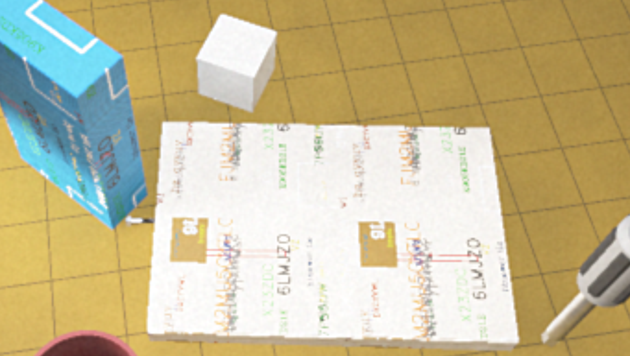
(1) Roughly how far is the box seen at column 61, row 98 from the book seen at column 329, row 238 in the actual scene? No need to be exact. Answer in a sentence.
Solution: My estimate is 22 centimetres.
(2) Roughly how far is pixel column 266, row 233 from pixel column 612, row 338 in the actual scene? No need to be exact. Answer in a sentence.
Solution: My estimate is 25 centimetres.
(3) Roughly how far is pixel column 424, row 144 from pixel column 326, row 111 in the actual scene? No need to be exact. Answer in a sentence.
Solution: My estimate is 8 centimetres.
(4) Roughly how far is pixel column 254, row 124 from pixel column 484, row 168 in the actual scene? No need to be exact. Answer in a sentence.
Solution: My estimate is 17 centimetres.
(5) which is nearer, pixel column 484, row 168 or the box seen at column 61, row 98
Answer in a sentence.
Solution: That would be the box seen at column 61, row 98.
